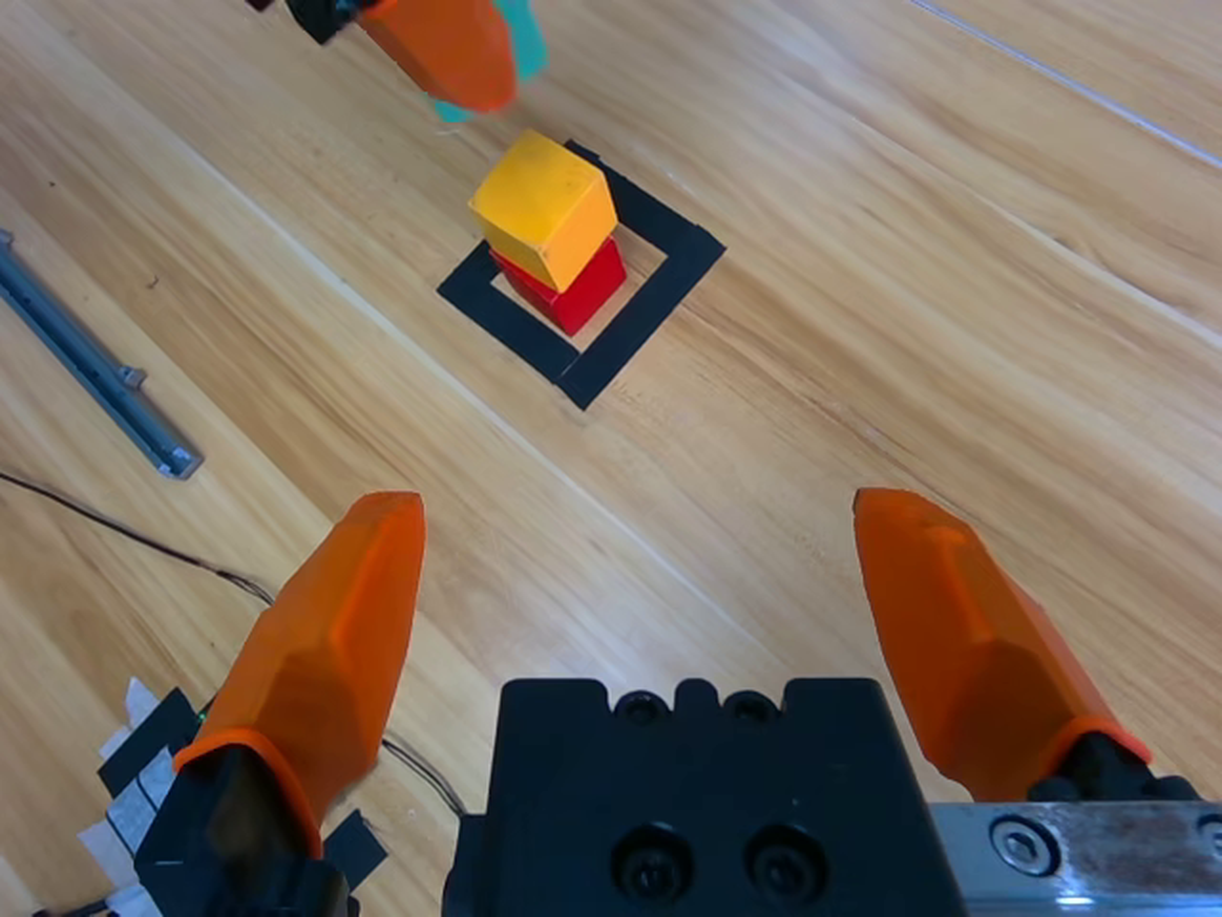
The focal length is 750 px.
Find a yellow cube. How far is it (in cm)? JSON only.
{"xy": [545, 211], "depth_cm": 28.1}
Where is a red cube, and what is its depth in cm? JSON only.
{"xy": [569, 306], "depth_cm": 33.2}
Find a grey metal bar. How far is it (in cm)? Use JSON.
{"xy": [107, 381], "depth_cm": 38.2}
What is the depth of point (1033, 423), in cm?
31.1
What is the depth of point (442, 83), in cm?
20.2
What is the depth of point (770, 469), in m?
0.327
